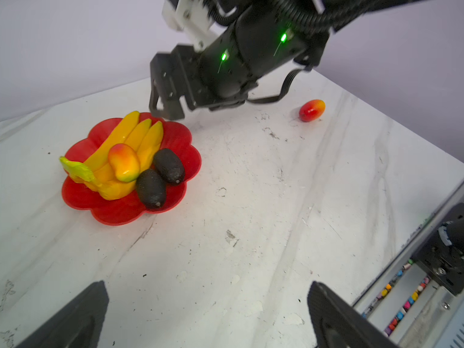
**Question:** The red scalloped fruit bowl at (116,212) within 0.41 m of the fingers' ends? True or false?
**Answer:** True.

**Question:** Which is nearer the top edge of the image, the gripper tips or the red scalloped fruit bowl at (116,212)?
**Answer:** The red scalloped fruit bowl at (116,212).

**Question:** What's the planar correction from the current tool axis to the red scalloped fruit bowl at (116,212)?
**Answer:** Left: 0.158 m, then down: 0.120 m.

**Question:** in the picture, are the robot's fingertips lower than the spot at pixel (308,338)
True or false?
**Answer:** False.

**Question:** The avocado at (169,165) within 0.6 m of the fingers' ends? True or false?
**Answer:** True.

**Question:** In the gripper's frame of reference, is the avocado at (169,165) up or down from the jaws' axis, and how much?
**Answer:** Down: 0.060 m.

